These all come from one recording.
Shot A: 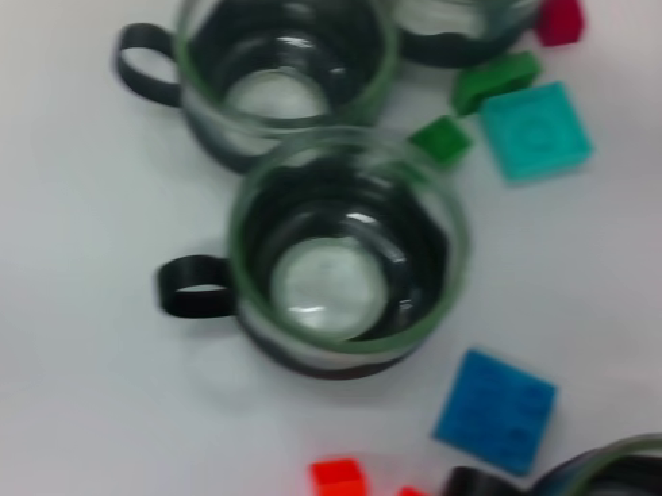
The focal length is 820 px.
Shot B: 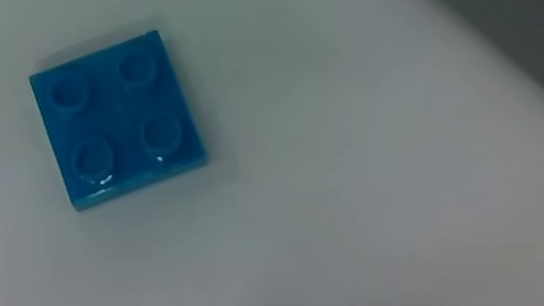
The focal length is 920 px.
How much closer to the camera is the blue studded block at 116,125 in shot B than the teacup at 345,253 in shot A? 9.3 centimeters.
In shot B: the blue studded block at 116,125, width ~3.2 centimeters.
